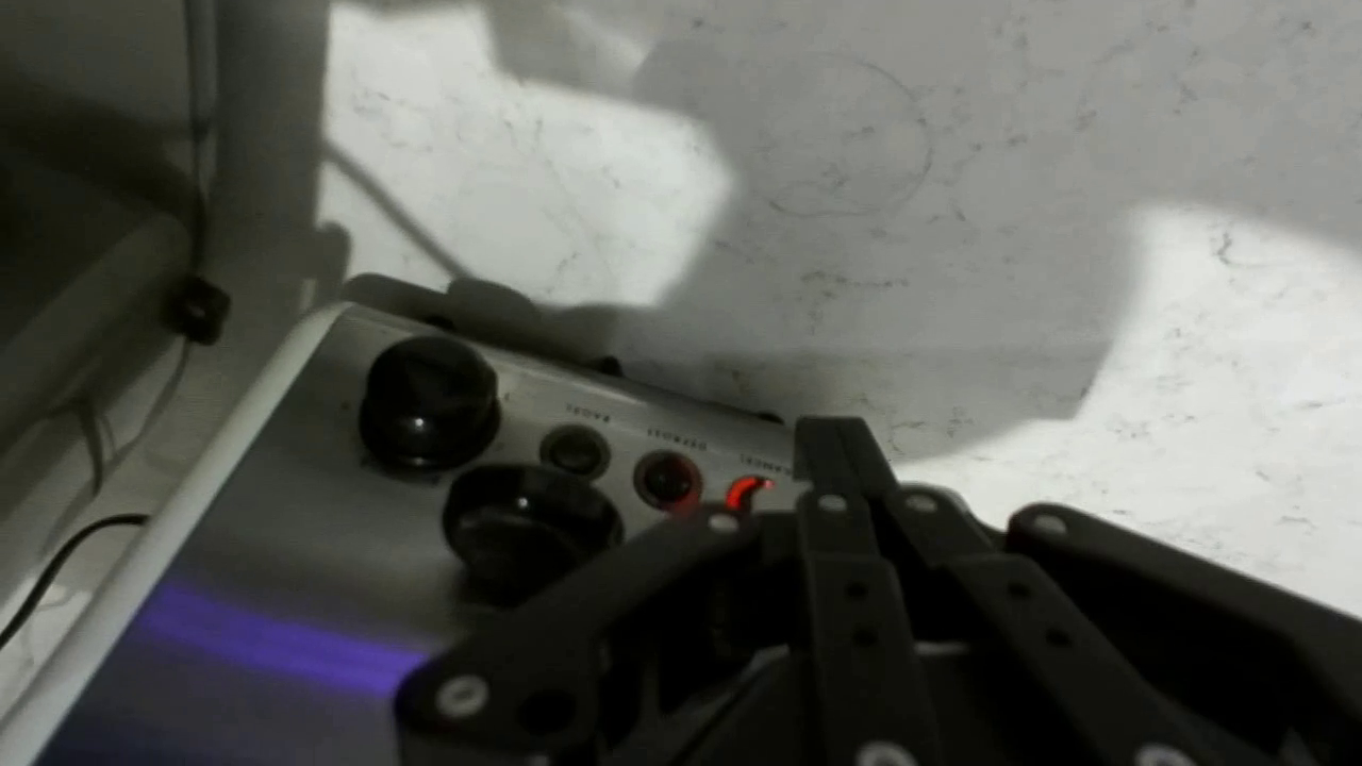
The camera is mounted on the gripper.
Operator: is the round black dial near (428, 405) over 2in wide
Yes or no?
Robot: No.
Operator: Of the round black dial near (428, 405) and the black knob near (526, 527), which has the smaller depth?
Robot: The black knob.
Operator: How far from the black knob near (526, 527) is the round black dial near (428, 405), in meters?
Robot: 0.040m.
